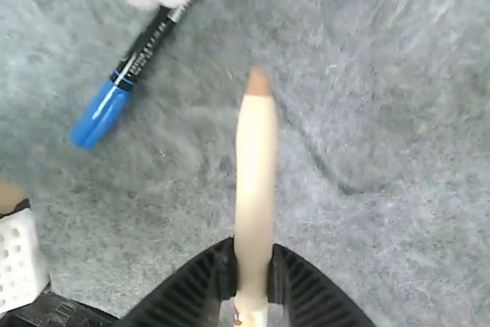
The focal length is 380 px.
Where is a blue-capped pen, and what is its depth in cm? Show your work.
Position in the image: (100, 115)
Edge pixels: (79, 147), (173, 8)
Size in the image = sqrt((173 - 79)^2 + (147 - 8)^2) = 168 px
Real size: about 8.4 cm
Depth = focal length * real size / size in the image = 380 * 8.4 / 168 = 19.0 cm
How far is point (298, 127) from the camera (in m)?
0.20
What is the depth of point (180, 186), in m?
0.22
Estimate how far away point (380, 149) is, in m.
0.21
